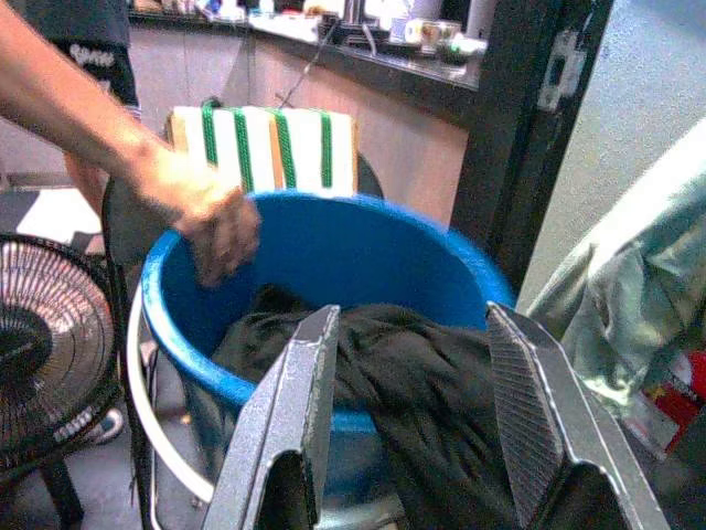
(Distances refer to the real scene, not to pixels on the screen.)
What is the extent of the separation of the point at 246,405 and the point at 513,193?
1.729ft

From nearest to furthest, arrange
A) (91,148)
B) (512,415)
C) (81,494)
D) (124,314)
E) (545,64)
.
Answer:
1. (512,415)
2. (91,148)
3. (545,64)
4. (124,314)
5. (81,494)

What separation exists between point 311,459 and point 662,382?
1.476 feet

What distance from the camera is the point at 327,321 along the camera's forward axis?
0.10 metres

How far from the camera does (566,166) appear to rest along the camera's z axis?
0.52 metres

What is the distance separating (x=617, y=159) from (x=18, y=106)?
1.991 feet

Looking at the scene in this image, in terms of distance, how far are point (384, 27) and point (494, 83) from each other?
674 millimetres

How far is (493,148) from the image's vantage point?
55.4cm

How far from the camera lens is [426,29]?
3.686ft

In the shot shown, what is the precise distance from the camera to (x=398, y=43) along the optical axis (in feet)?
3.46

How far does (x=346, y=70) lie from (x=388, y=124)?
0.22 meters

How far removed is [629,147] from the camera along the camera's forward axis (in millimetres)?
543

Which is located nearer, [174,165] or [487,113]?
[174,165]

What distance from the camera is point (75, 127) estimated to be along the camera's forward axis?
0.34 m

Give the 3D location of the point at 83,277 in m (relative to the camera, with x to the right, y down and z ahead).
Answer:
(-0.417, 0.026, 0.674)

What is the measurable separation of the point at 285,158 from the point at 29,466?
1.944 ft

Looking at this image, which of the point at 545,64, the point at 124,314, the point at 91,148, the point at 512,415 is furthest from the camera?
the point at 124,314

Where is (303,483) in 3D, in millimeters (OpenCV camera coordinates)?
(-9, 35, 70)

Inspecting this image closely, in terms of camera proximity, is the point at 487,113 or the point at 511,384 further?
the point at 487,113

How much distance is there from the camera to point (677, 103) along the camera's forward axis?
53.8 centimetres

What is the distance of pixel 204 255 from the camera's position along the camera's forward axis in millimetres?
391

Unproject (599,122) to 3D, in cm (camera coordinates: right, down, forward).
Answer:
(27.5, -15.8, 50.7)

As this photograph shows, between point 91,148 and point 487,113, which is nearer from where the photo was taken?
point 91,148
